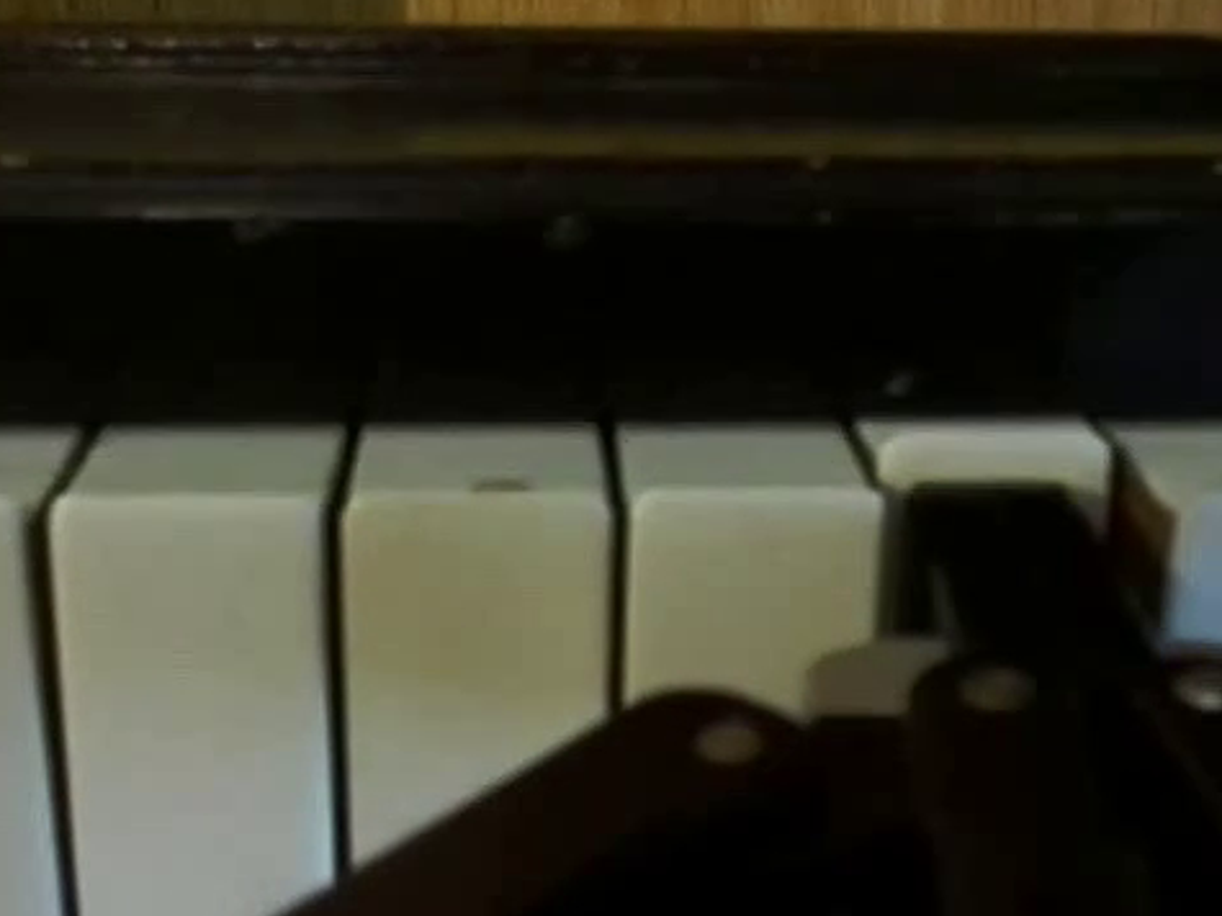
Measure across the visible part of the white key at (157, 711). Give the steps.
Actual span ~ 2.2 cm
Opposite edges: (63, 711), (328, 711)
Span in pixels = 328 - 63 = 265 px
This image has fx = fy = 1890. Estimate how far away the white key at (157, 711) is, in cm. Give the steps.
Depth = focal length * actual span / span in pixels = 1890 * 2.2 / 265 = 15.7 cm
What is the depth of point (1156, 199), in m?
0.17
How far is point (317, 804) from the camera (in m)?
0.16
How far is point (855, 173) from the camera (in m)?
0.17
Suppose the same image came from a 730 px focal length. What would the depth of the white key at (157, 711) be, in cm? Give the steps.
Depth = focal length * actual span / span in pixels = 730 * 2.2 / 265 = 6.1 cm
